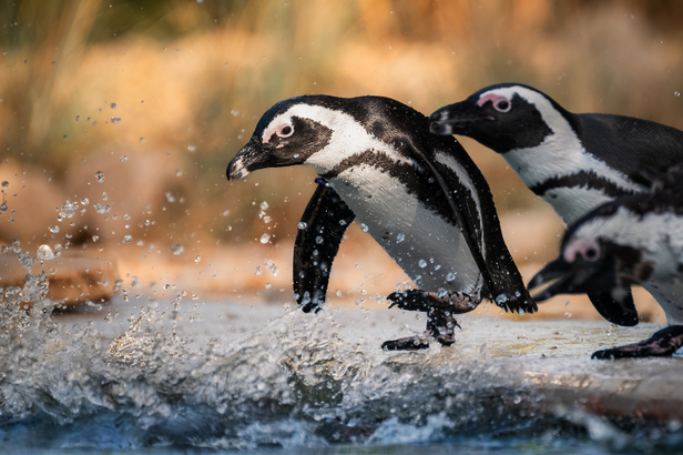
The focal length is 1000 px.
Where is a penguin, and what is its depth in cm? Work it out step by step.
Position in the image: (389, 206)
Edge pixels: (272, 107), (533, 311)
Apparent span = sqrt((533 - 272)^2 + (311 - 107)^2) = 331 px
Real span: about 36.0 cm
Depth = focal length * real span / apparent span = 1000 * 36.0 / 331 = 108.8 cm
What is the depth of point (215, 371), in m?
0.969
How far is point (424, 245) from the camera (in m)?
1.107
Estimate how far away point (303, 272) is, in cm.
121.8
